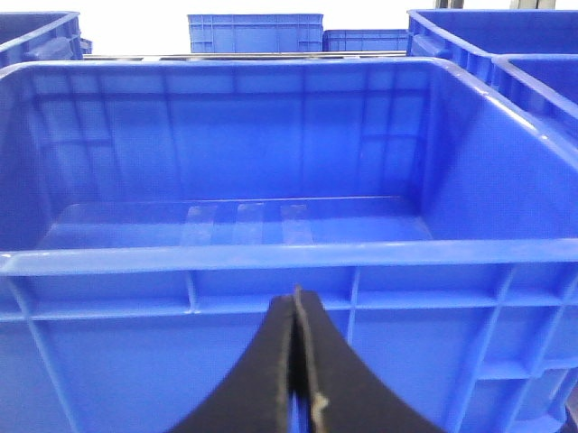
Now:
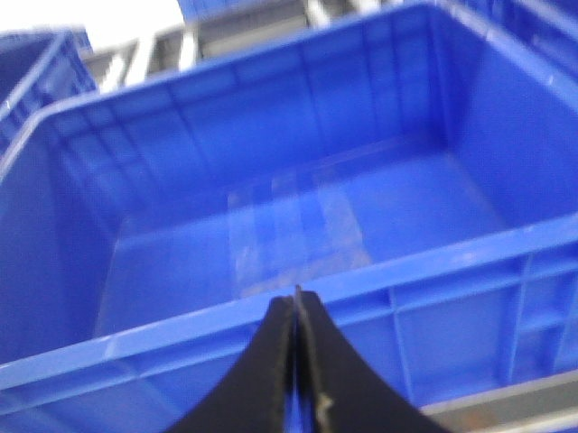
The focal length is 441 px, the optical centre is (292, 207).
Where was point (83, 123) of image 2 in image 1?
[64, 85]
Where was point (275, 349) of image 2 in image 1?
on the gripper
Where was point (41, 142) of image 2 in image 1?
[11, 90]
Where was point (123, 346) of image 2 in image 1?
[24, 265]
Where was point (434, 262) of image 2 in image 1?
[410, 253]
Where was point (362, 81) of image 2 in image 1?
[354, 125]
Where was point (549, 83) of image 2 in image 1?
[541, 137]
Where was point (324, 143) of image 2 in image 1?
[303, 178]
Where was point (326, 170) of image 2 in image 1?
[298, 204]
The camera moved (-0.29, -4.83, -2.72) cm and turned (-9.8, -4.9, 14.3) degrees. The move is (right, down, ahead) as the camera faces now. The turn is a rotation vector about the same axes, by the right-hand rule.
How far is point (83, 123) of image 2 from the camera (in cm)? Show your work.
Same point in image 1: (64, 85)
Lens distortion: small
Corrected for the turn = (64, 85) rotated by (9.8, 4.9, -14.3) degrees = (67, 65)
Disparity in y = 65 - 123 = -58 px
Pixels from centre = 65 - 207 = -142 px
Depth = (focal length * move down - pixels from centre * move ahead) / disparity = (441 * (-4.83) - (-142) * (-2.72)) / (-58) = (-2130.03 - 386.24) / (-58) = -2516.27 / (-58) = 43.4 cm
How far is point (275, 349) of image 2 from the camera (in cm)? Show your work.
Same point in image 1: it moves with the camera, so can't triangulate
Depth ≈ 8.6 cm
